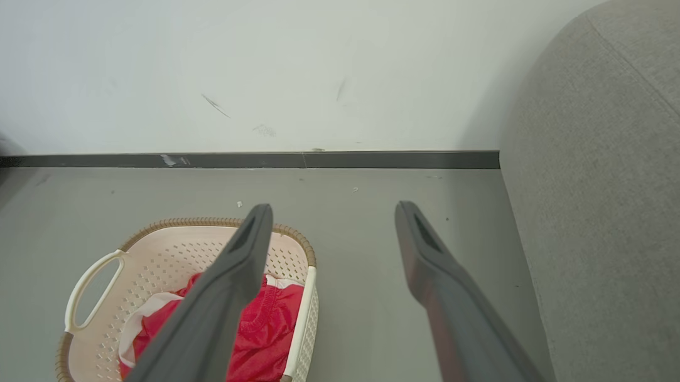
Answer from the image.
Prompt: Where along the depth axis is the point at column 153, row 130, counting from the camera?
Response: I'd say 663 mm.

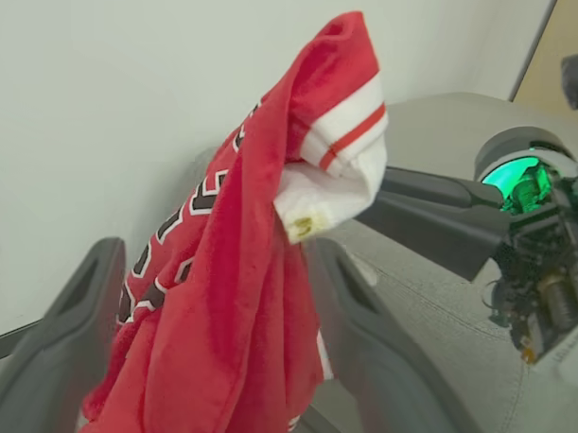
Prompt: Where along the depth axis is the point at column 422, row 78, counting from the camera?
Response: I'd say 1244 mm.

